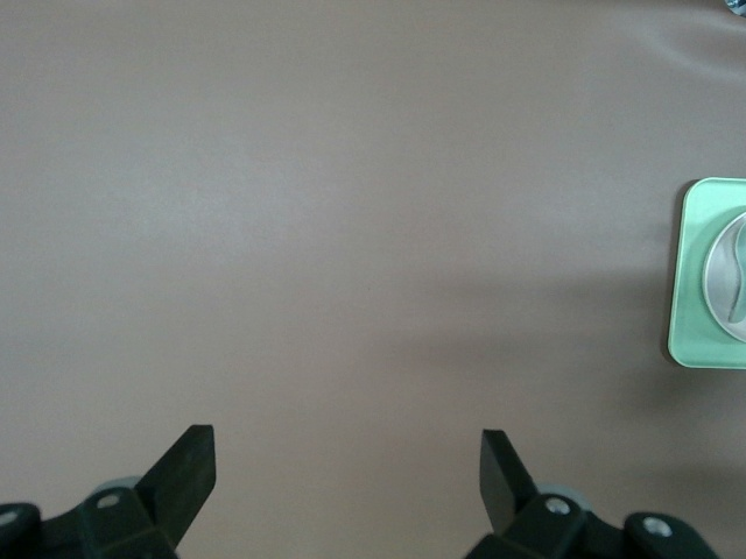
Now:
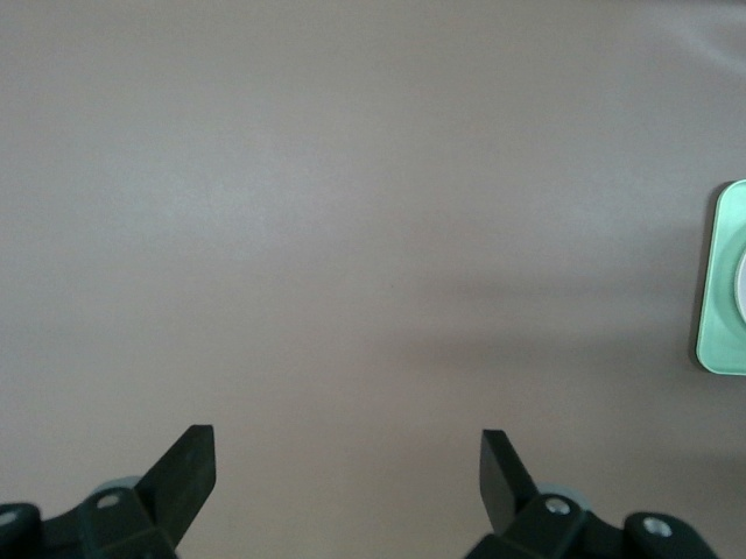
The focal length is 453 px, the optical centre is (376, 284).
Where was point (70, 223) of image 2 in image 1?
[43, 231]
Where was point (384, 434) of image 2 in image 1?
[364, 436]
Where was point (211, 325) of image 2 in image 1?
[188, 331]
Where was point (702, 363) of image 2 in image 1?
[673, 357]
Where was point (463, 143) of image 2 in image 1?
[435, 146]
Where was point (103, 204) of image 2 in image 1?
[76, 212]
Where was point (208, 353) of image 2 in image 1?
[185, 359]
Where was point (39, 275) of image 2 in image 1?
[11, 284]
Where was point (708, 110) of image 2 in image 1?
[672, 110]
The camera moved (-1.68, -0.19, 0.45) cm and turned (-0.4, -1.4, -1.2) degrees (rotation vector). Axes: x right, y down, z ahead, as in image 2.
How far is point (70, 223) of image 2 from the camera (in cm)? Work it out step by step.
In image 1: (43, 231)
Lens distortion: small
Corrected for the turn = (43, 231) rotated by (0.4, 1.4, 1.2) degrees = (61, 222)
Parallax in x = 61 - 70 = -9 px, too small to triangulate
Estimated depth ≈ 60.3 cm
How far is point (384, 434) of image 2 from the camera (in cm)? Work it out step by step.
In image 1: (364, 436)
Lens distortion: small
Corrected for the turn = (364, 436) rotated by (0.4, 1.4, 1.2) degrees = (372, 432)
Parallax in x = 372 - 384 = -12 px
Pixels from centre = 372 - 376 = -4 px
Depth = (focal length · move right - pixels from centre · move ahead) / parallax = (453 · (-1.68) - (-4) · 0.45) / (-12) = (-761.04 - (-1.8)) / (-12) = -759.24 / (-12) = 63.3 cm
